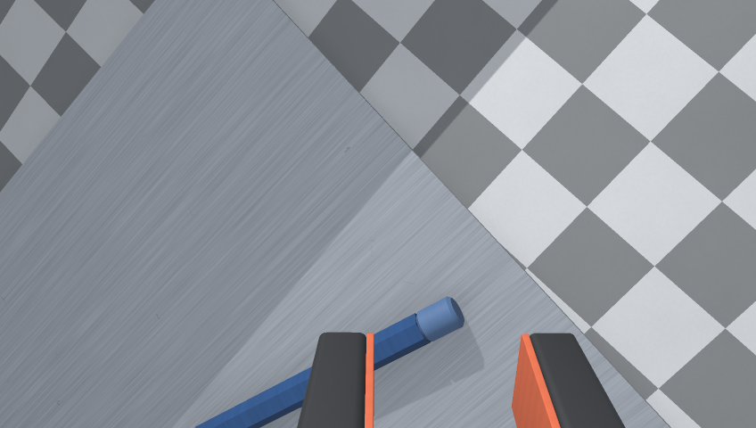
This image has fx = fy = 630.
> How much should the hand move up or down, in its own frame, to line up with the spot at pixel [314, 1]? Answer in centimetres. Use a full sentence.
In the wrist view, the vertical jog that puts the tool tip in line with the spot at pixel [314, 1] is 2.8 cm up.
> Is the pencil near [385, 353] at a distance of less than 20 cm from the tips of the gripper fingers?
Yes.
> Could you estimate how far the spot at pixel [676, 210] is from the fingertips of the gripper? Answer in centimetres. Reply in plain English.
Distance from the fingertips to the spot at pixel [676, 210]: 12.2 cm.
> Let me know the depth of the spot at pixel [212, 368]. Answer in centimetres. Use a full sentence.
The spot at pixel [212, 368] sits 22.4 cm from the camera.
> find the forward offset of the spot at pixel [314, 1] from the fingertips along the gripper's axis
Answer in centimetres. Use a full sentence.
Along where the gripper points, the separation between its tips and the spot at pixel [314, 1] is 14.7 cm.
> Test item: indicate whether the spot at pixel [212, 368] is located left or right of the gripper. Use a full sentence.
In the photo, the spot at pixel [212, 368] is found to the left of the gripper.
> How far do I need to slide sideways to line up with the spot at pixel [314, 1]? Answer in centimetres. Use a full sentence.
For the fingers to line up with the spot at pixel [314, 1], the hand should shift 3.0 cm left.
